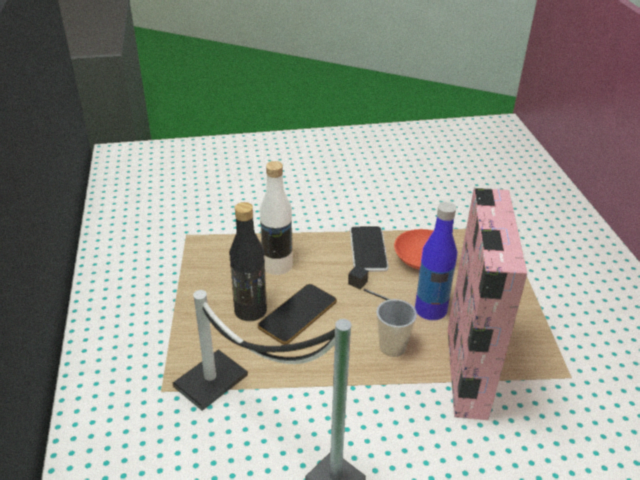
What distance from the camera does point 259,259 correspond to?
1.156m

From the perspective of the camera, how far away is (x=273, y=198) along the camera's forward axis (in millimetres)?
1236

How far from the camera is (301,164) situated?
1.652 m

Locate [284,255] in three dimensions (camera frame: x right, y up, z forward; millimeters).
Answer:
(-68, -30, 1308)

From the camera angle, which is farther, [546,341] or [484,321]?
[546,341]

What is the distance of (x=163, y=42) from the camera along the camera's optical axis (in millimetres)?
3939

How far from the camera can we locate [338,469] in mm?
951

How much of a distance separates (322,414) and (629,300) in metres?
0.638

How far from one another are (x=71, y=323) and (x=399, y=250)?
63.3 cm

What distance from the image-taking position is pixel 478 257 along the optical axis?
94.9 centimetres

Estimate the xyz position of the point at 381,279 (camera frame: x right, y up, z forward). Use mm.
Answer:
(119, -76, 1327)

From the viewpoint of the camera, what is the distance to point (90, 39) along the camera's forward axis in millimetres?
2214

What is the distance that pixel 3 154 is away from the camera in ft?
3.250

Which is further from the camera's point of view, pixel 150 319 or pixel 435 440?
pixel 150 319

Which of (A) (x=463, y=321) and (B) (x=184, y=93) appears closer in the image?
(A) (x=463, y=321)

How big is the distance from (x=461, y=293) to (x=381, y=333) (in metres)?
0.153

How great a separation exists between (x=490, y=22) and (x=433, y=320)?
8.074 ft

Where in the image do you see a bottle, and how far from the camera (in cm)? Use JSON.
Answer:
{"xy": [276, 222], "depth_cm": 125.4}
